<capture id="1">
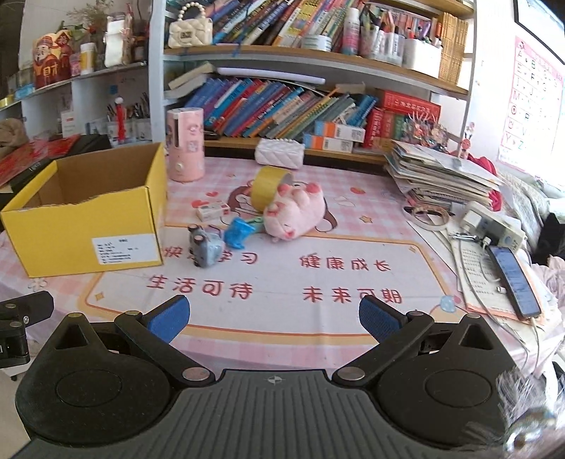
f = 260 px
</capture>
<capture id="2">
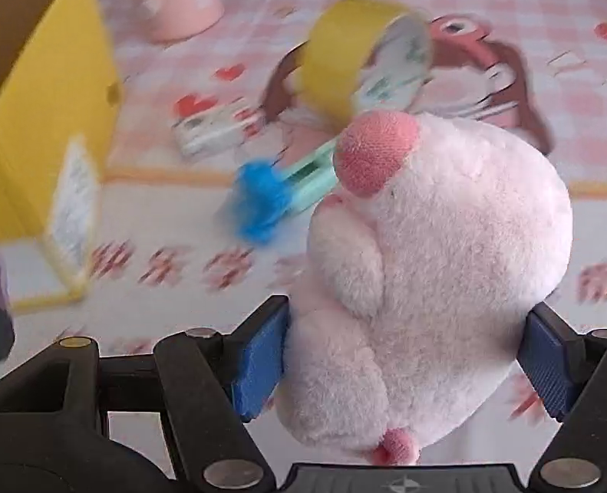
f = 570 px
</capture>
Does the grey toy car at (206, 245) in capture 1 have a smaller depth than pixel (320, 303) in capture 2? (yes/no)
No.
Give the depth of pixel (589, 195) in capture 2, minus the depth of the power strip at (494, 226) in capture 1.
-4.0 inches.
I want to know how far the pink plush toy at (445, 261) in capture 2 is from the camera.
4.5 inches.
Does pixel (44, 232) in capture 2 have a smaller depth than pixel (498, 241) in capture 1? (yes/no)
Yes.
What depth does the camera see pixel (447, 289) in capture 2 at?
4.5 inches.
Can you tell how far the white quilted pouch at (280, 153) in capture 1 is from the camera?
25.1 inches.
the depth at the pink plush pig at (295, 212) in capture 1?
14.7 inches.
